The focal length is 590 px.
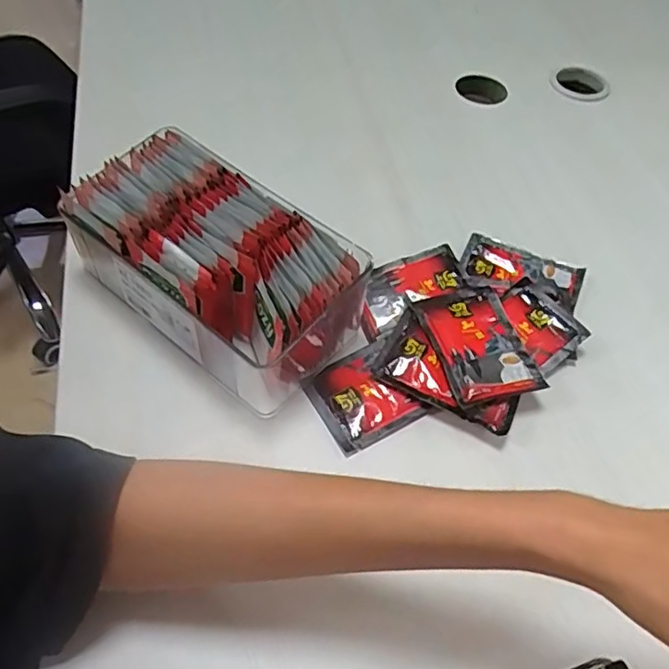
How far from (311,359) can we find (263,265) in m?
0.079

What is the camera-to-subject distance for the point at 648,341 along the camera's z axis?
0.496 meters

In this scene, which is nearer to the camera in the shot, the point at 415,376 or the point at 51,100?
the point at 415,376

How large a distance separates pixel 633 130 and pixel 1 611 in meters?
0.678

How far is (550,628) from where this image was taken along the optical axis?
12.90 inches

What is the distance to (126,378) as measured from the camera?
46.2 cm

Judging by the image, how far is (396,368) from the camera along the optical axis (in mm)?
424

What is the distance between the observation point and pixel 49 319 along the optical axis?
4.027 ft

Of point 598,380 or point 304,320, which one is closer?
point 304,320

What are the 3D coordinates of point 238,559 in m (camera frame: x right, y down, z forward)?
(-0.045, 0.105, 0.275)

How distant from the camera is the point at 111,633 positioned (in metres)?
0.320

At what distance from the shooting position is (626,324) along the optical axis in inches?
19.49

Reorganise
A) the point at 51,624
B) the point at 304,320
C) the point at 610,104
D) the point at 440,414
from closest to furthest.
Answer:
the point at 51,624 < the point at 304,320 < the point at 440,414 < the point at 610,104

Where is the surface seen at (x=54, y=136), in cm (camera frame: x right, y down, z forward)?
(-39.1, -27.5, 82.5)

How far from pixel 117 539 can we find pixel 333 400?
0.180 m

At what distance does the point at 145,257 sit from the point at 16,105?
614mm

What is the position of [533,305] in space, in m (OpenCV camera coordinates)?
(0.155, -0.023, 0.462)

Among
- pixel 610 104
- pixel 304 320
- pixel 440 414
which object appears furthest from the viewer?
pixel 610 104

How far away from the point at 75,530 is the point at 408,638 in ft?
0.625

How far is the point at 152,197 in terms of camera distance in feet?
1.348

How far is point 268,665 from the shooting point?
1.053 ft

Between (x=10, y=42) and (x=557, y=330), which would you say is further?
(x=10, y=42)

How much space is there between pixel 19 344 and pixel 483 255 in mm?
1058
